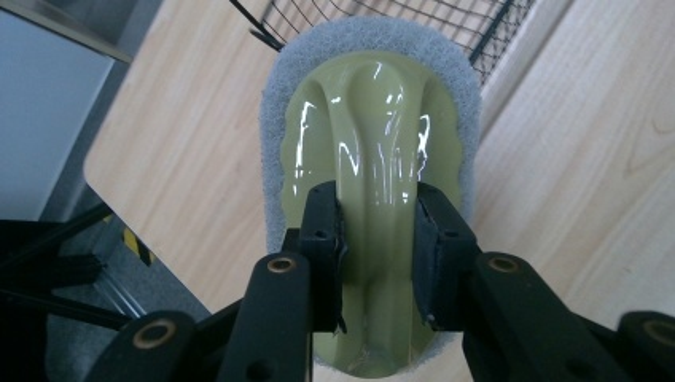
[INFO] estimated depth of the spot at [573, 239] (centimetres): 22.2
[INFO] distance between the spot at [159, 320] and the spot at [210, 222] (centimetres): 29.7
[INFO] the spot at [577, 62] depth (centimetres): 23.1
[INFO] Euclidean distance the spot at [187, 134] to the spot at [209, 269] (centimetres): 14.3
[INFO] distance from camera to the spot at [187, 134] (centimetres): 36.4
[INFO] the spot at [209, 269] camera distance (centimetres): 33.9
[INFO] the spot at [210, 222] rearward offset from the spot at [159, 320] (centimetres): 28.1
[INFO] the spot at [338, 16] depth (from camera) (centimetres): 30.3
